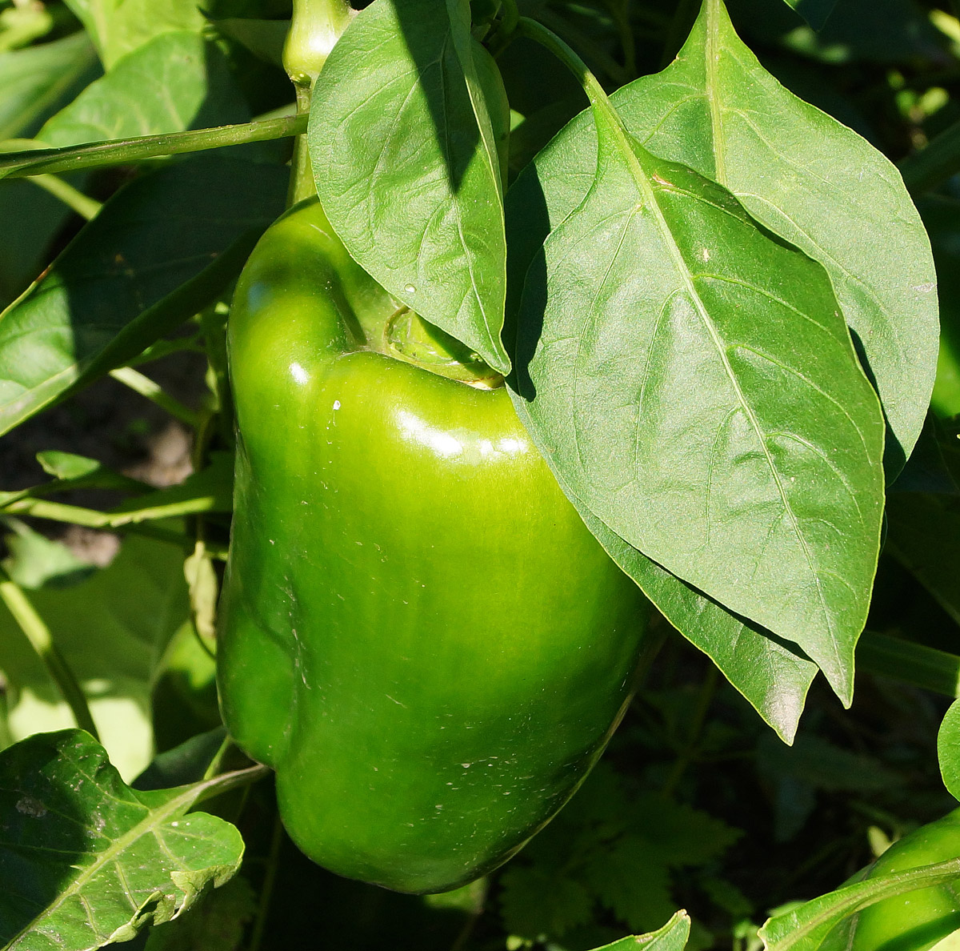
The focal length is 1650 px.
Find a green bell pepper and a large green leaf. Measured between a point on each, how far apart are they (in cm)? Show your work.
Green bell pepper: at (405, 584), depth ≈ 26.8 cm
Large green leaf: at (707, 399), depth ≈ 23.6 cm
Gap across the image ≈ 5.3 cm
Depth gap = 26.8 - 23.6 = 3.2 cm
Distance = √(gap across the image² + depth gap²) = √(5.3² + 3.2²) = 6.2 cm
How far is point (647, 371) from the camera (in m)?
0.239
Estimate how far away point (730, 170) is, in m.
0.257
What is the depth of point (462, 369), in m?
0.267
